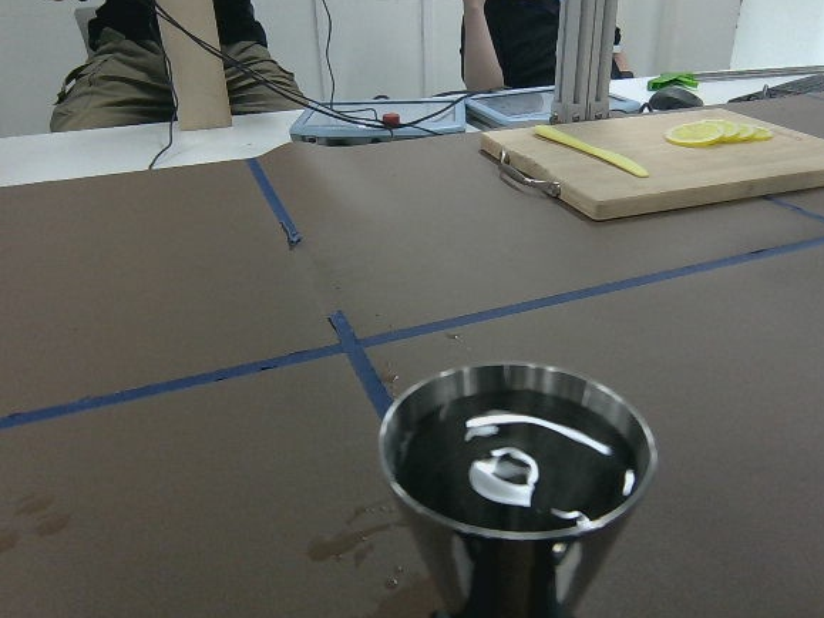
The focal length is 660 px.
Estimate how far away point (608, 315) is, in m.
0.405
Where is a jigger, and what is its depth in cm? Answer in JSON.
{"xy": [520, 464], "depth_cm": 19.0}
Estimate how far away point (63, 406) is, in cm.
32.8
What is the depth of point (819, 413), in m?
0.319
